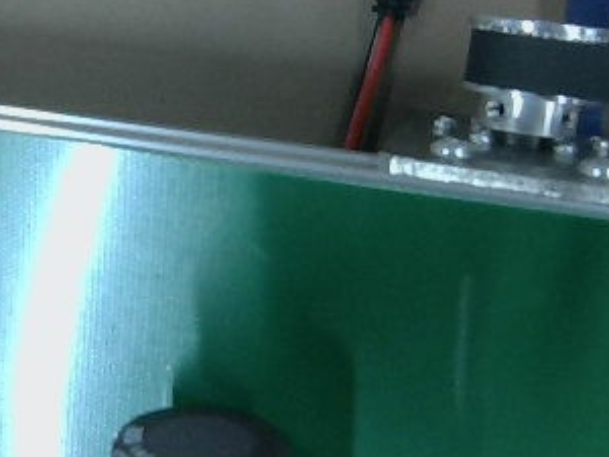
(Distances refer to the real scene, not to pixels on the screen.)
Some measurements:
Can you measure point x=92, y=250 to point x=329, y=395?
~5.1 cm
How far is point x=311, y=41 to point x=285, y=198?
~7.2 cm
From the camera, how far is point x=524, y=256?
~15.9 cm
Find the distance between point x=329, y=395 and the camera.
~17.0 cm
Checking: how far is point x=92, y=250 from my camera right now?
~17.2 cm
